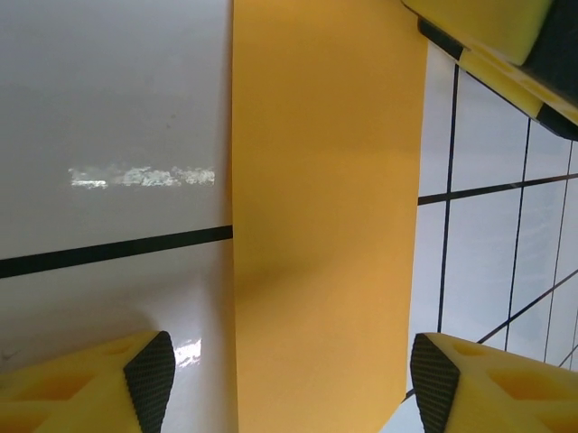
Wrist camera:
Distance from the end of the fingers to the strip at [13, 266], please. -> About 6.6 centimeters
